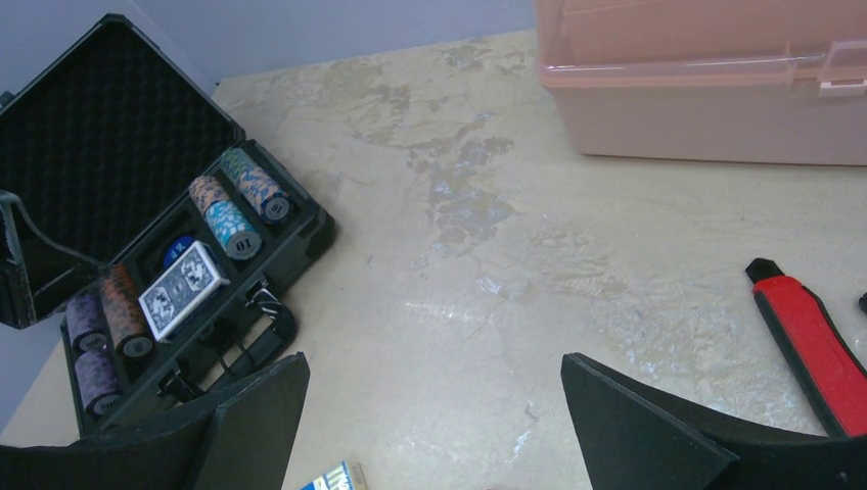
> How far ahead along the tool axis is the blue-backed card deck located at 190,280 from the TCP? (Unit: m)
Roughly 0.242 m.
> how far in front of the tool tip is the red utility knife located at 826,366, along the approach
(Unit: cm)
Estimated 6.4 cm.
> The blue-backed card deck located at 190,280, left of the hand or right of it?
Looks like left.
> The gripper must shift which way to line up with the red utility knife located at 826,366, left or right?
That's right.
